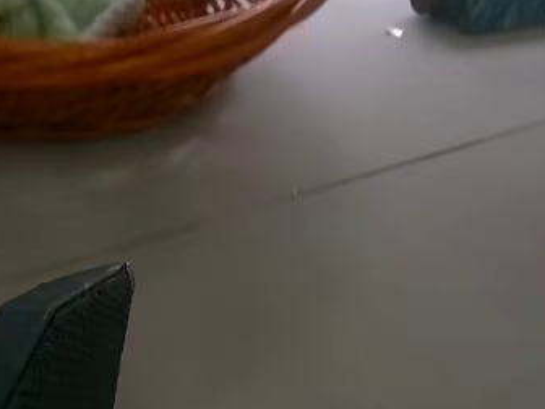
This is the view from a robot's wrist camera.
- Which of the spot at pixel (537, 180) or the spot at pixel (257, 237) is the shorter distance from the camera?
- the spot at pixel (257, 237)
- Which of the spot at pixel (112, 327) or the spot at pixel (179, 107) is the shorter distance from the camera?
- the spot at pixel (112, 327)
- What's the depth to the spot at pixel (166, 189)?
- ~24.6 cm
